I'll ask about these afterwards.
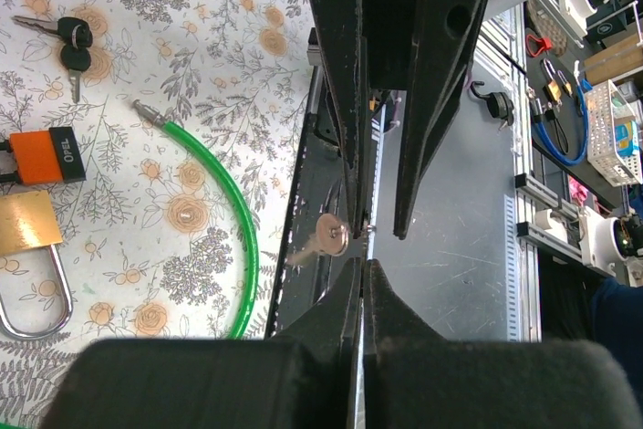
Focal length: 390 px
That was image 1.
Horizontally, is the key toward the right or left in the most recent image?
left

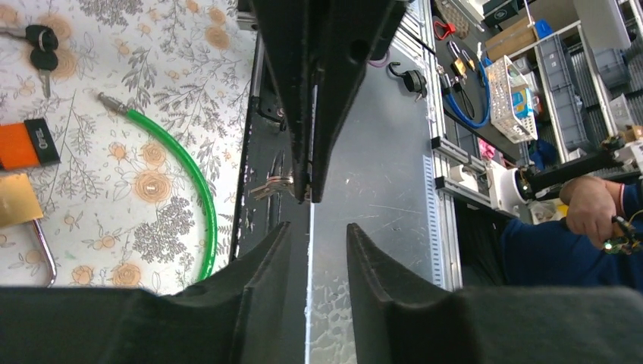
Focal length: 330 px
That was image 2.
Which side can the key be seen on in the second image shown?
left

